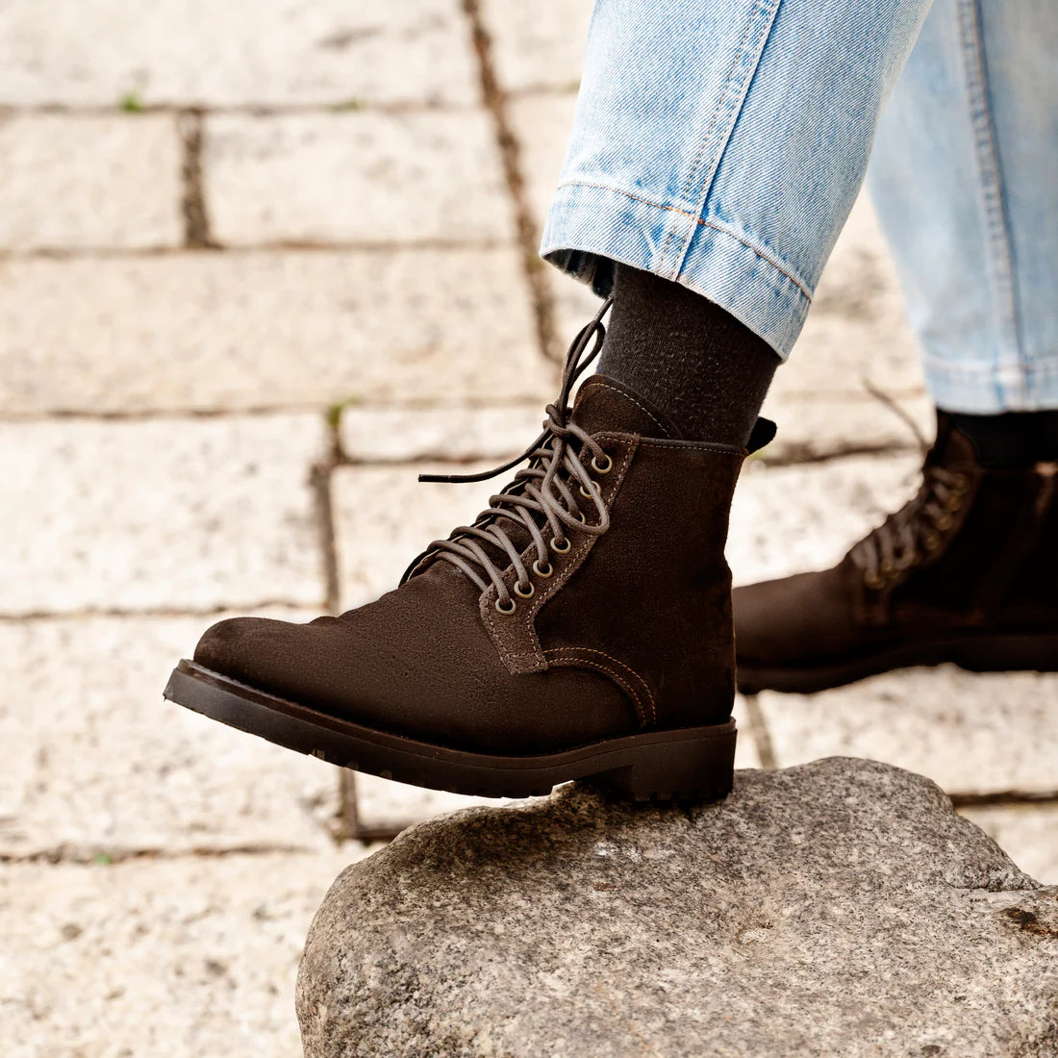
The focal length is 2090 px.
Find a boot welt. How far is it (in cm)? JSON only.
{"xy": [472, 770], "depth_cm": 102.3}
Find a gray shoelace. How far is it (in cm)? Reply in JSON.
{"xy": [535, 495], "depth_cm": 108.1}
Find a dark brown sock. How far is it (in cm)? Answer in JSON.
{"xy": [686, 357], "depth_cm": 105.1}
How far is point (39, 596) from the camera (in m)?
1.532
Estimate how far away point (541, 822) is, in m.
1.105
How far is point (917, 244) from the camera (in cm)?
135.7
